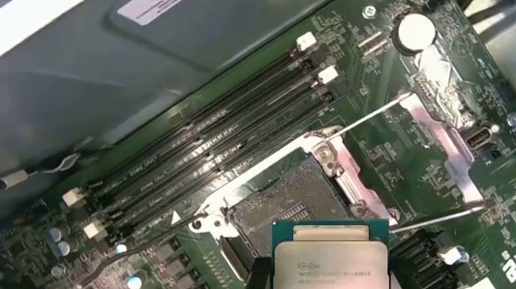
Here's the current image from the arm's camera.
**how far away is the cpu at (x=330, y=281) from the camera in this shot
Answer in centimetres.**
Around 14.4 centimetres.

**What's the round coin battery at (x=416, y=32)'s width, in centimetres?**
It's about 2.4 centimetres across.

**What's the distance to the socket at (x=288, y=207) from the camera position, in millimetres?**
Somewhere near 214 millimetres.

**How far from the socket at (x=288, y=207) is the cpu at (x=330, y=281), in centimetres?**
About 7.4 centimetres apart.

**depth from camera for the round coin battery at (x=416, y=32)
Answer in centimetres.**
20.9 centimetres, roughly.

